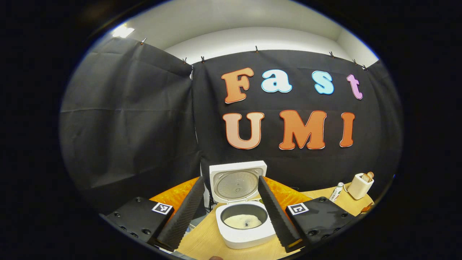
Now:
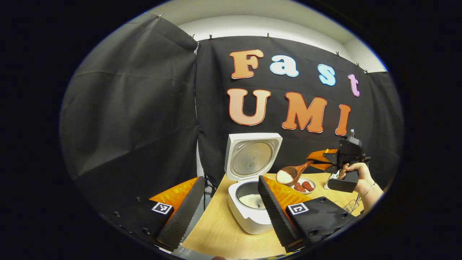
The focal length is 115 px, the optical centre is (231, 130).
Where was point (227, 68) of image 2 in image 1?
[220, 92]
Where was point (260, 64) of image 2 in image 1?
[251, 83]
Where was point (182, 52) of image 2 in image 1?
[176, 79]
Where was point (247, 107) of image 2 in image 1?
[243, 131]
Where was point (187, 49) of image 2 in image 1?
[180, 75]
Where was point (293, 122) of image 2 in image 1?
[291, 141]
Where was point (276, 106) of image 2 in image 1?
[271, 127]
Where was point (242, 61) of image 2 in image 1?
[233, 83]
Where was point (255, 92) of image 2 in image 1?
[248, 115]
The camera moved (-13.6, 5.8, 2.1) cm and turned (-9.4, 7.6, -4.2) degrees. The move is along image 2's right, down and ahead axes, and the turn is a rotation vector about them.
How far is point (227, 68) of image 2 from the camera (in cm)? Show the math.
Match in image 1: (220, 92)
Lens distortion: too large to triangulate
Depth by eye ≈ 76.7 cm
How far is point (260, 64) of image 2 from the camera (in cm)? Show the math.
Match in image 1: (251, 83)
Lens distortion: too large to triangulate
Depth by eye ≈ 70.2 cm
